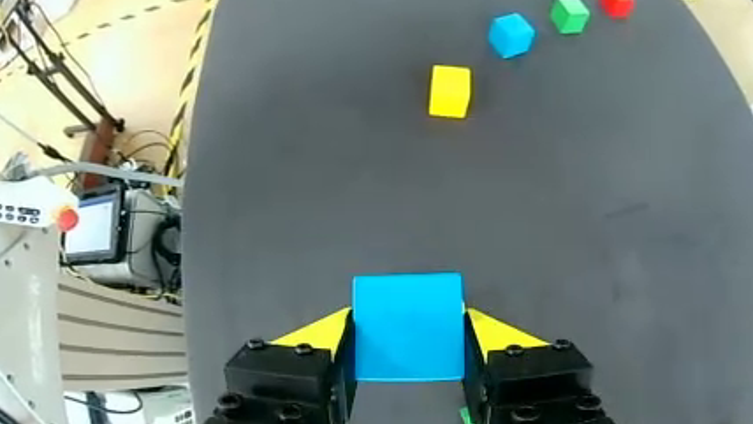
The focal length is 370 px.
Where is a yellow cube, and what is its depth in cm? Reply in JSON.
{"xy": [449, 78], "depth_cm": 29.2}
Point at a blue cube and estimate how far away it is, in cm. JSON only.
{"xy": [511, 32], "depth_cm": 32.4}
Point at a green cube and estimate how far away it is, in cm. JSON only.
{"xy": [570, 14], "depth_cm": 34.7}
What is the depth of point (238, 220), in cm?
26.2
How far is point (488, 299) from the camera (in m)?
0.253
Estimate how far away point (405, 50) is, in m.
0.341
